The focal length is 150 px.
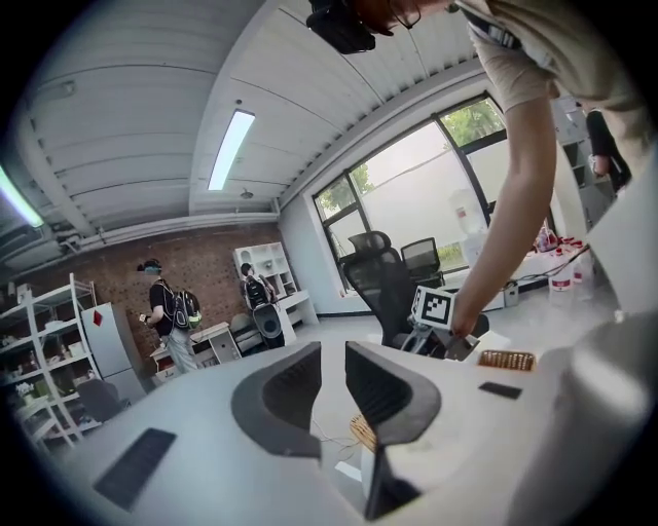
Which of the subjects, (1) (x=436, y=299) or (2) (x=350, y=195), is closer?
(1) (x=436, y=299)

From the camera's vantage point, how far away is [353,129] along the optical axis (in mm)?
1889

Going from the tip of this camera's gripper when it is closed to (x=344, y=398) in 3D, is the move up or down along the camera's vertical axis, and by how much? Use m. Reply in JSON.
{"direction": "down", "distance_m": 1.094}

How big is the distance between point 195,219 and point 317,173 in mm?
2280

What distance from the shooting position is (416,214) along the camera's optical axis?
2108 mm

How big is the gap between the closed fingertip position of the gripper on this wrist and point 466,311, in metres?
0.248

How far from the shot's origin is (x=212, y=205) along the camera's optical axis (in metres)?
2.486

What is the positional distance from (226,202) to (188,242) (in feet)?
3.489

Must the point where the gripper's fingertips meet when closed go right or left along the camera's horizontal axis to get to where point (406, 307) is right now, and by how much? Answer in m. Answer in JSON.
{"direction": "right", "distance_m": 0.487}

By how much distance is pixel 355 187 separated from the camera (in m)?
2.569

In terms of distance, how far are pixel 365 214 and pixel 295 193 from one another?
1.514m

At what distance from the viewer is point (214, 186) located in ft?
5.408

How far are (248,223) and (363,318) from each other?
313.2 cm

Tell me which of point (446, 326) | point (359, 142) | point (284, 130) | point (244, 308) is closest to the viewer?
point (446, 326)

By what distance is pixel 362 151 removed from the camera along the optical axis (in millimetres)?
2138

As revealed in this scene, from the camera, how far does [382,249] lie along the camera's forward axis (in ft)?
3.387

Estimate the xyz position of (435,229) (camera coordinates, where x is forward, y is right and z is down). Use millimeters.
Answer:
(1995, 1541, -515)

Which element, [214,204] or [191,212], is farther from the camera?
[214,204]

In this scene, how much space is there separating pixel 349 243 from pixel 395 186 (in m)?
1.332

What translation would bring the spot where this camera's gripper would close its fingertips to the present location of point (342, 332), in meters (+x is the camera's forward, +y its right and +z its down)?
(2.304, 0.193, 1.066)

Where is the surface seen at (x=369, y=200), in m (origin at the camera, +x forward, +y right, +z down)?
(2.525, 0.675, -1.106)

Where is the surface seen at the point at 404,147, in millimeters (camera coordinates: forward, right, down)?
(1918, 1141, -1815)

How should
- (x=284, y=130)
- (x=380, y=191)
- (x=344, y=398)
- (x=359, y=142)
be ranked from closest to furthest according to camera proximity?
(x=344, y=398)
(x=284, y=130)
(x=359, y=142)
(x=380, y=191)

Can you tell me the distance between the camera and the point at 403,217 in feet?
7.379

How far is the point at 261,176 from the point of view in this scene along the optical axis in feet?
7.718

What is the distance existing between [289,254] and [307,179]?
178.9cm
